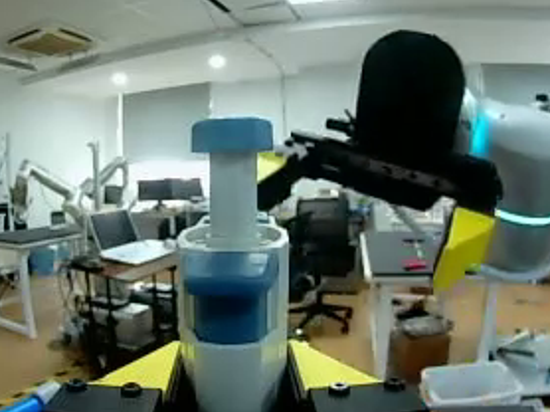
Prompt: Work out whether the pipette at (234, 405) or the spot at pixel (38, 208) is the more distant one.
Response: the spot at pixel (38, 208)

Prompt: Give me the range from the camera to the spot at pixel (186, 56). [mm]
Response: 4363 millimeters

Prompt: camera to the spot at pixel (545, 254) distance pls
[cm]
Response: 36.0 centimeters

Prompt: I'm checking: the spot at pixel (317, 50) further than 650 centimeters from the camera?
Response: no

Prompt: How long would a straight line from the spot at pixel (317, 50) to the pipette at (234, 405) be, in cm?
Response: 472.8 centimeters

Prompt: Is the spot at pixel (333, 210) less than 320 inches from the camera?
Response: yes

